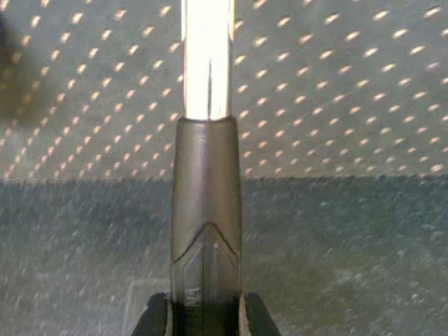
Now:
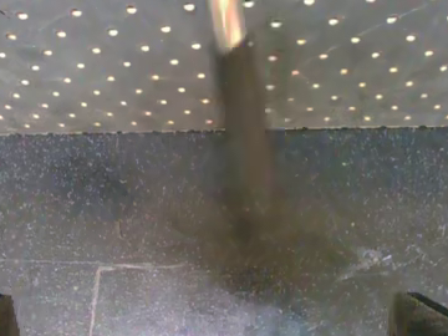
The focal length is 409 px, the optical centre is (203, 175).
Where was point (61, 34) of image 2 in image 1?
[118, 106]
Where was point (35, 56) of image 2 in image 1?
[98, 121]
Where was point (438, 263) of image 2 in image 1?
[398, 280]
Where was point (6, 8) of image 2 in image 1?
[86, 90]
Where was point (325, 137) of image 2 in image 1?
[309, 183]
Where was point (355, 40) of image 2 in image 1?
[317, 111]
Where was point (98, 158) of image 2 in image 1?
[134, 198]
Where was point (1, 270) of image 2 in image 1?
[55, 283]
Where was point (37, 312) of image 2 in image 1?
[82, 317]
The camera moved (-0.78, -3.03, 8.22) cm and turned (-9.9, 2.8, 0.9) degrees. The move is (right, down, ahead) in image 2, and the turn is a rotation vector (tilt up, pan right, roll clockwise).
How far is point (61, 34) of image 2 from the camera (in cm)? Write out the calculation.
In image 1: (118, 106)
Lens distortion: small
With the camera's turn undone = (118, 106) rotated by (9.9, -2.8, -0.9) degrees = (91, 31)
Disparity in x = 91 − 61 = 30 px
Pixels from centre = 91 − 203 = -112 px
Depth = (focal length × move right − pixels from centre × move ahead) ÷ disparity = (409 × (-0.78) − (-112) × 8.22) ÷ 30 = (-319.02 − (-920.64)) ÷ 30 = 601.62 ÷ 30 = 20.1 cm
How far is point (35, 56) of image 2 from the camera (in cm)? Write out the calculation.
In image 1: (98, 121)
Lens distortion: small
With the camera's turn undone = (98, 121) rotated by (9.9, -2.8, -0.9) degrees = (70, 47)
Disparity in x = 70 − 35 = 35 px
Pixels from centre = 70 − 203 = -133 px
Depth = (focal length × move right − pixels from centre × move ahead) ÷ disparity = (409 × (-0.78) − (-133) × 8.22) ÷ 35 = (-319.02 − (-1093.26)) ÷ 35 = 774.24 ÷ 35 = 22.1 cm
